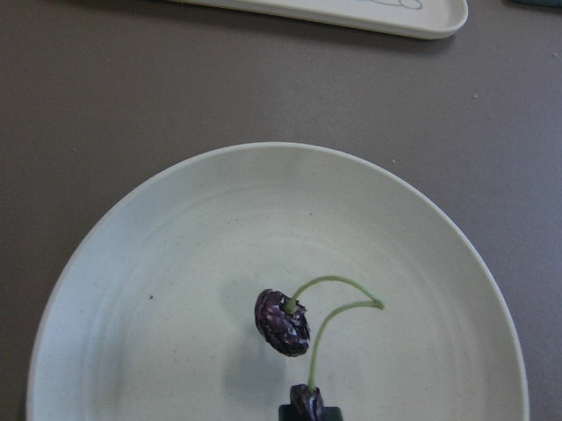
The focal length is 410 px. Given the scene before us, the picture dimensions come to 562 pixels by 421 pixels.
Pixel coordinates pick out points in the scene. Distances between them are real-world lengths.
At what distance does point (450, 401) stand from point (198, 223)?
14.3 cm

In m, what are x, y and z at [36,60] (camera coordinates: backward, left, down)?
(-0.234, 0.141, -0.088)

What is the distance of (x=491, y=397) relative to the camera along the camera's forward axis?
0.18 meters

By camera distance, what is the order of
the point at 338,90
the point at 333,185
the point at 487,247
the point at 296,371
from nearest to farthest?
the point at 296,371, the point at 333,185, the point at 487,247, the point at 338,90

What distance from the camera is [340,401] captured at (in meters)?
0.18

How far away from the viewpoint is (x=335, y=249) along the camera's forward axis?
212mm

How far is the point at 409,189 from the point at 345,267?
51mm

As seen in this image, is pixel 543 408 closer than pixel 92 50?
Yes

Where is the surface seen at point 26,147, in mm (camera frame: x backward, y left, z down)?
(-212, 132, -34)

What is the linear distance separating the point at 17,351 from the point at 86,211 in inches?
2.70

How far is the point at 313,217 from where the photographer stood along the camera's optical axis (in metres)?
0.21

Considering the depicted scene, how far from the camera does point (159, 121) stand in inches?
9.11

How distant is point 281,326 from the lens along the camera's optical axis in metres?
0.16

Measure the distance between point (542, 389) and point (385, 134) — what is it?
0.530 feet

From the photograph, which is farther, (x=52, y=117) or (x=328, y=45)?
(x=328, y=45)

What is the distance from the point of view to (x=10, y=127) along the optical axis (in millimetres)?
215

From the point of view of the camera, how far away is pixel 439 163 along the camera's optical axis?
0.831 ft

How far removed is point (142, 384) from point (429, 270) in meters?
0.14

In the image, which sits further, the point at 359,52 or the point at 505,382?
the point at 359,52

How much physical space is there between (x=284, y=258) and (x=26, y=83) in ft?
0.57

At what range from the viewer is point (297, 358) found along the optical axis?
0.19 metres

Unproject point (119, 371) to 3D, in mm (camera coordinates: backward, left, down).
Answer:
(-171, 68, 67)

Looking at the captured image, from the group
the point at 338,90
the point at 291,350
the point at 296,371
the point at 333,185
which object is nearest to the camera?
the point at 291,350
